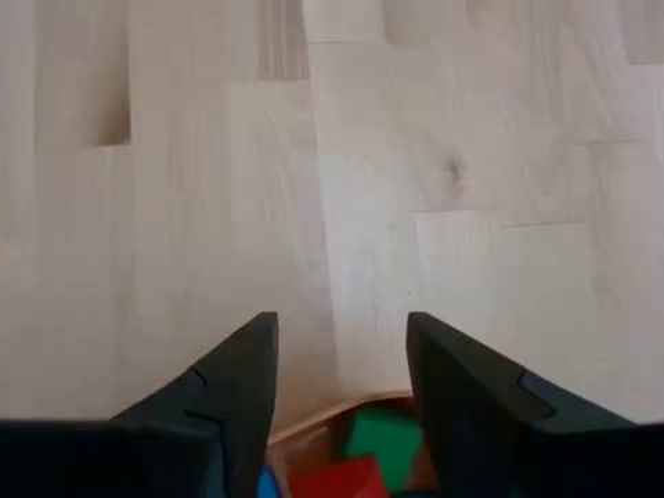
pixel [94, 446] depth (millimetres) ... 35
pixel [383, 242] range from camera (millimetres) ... 229
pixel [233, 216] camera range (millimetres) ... 219
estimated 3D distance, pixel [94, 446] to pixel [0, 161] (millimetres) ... 230
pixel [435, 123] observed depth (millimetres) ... 245
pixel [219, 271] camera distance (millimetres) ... 214
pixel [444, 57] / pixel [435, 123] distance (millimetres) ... 40
